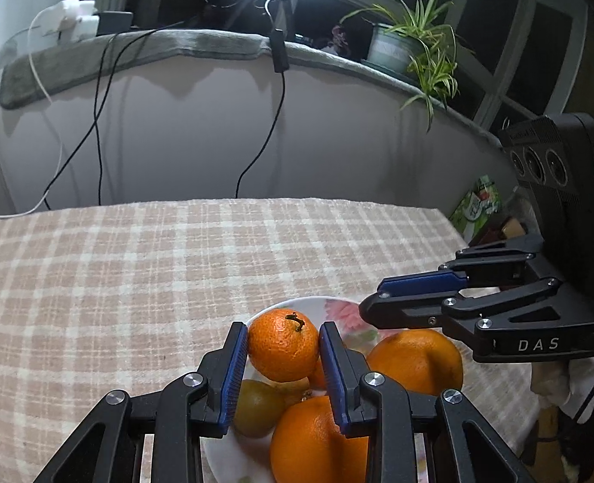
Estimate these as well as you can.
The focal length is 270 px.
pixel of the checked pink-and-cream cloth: (96, 277)
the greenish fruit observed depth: 4.7 inches
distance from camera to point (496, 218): 26.3 inches
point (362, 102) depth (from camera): 16.8 inches
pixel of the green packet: (476, 206)
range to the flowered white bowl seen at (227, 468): 3.8 inches
